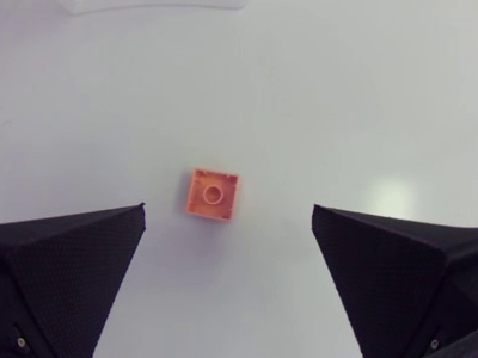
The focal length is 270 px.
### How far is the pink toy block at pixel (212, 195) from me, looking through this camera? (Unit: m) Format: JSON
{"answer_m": 0.181}

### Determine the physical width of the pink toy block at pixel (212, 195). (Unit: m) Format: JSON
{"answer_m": 0.031}

